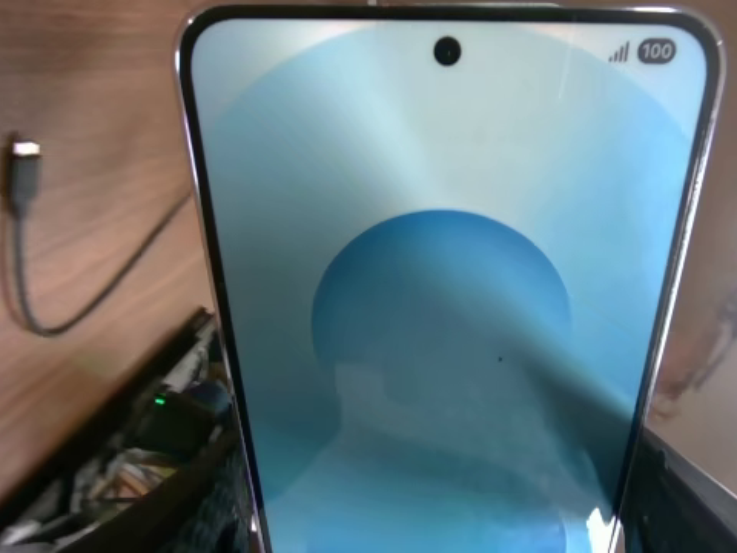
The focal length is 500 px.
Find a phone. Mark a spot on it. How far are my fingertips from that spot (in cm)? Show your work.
Where the fingertips would meet: at (432, 454), depth ≈ 9.5 cm
Phone: at (447, 152), depth ≈ 7.1 cm
Ahead = object depth - fingertip depth = 7.1 - 9.5 = -2.4 cm
Right of the fingertips ≈ 0.2 cm
Down from the fingertips ≈ -5.2 cm
Total distance = √(ahead² + right² + down²) = √((-2.4)² + 0.2² + (-5.2)²) = 5.7 cm
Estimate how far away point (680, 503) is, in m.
0.067
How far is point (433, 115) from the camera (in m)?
0.069
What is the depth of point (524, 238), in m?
0.076
